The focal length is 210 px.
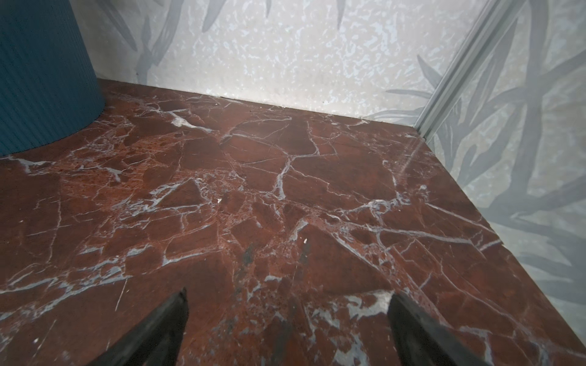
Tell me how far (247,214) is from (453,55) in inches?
18.38

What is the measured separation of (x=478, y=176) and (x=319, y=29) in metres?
0.365

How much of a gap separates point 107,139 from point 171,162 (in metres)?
0.096

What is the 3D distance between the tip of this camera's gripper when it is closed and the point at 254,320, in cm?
8.1

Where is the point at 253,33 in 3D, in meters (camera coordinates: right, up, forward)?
(-0.057, 0.254, 0.369)

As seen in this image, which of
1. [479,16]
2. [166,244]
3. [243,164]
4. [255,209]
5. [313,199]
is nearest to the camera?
[166,244]

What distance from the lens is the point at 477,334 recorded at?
6.84 inches

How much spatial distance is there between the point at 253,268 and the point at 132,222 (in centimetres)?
12.3

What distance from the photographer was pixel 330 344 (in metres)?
0.154

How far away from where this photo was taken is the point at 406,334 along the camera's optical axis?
0.262 feet

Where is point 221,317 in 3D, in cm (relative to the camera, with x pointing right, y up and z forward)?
(-4.8, -9.4, 15.5)

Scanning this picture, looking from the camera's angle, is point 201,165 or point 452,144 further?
point 452,144

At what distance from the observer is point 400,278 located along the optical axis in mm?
198

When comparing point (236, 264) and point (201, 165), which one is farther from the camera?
point (201, 165)

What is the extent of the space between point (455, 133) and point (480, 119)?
0.048 metres

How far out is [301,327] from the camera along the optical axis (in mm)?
158

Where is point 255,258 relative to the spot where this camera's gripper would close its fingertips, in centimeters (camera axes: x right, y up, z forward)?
(-2.6, -1.3, 9.6)

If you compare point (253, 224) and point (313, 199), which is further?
point (313, 199)

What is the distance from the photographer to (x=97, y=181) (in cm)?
22.2

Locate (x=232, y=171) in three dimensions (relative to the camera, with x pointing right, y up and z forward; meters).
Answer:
(-0.067, 0.015, 0.262)

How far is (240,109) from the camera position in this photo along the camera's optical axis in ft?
1.218

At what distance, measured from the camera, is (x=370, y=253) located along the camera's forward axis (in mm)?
212

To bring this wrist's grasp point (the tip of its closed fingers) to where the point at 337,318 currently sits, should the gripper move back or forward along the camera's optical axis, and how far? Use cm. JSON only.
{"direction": "forward", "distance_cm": 7.2}

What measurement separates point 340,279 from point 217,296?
107mm

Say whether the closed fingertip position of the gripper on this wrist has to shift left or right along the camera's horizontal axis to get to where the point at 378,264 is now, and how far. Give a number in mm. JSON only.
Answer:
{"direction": "right", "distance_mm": 93}

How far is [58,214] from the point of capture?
191 millimetres

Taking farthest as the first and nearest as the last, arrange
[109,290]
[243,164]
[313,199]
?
[243,164] > [313,199] > [109,290]
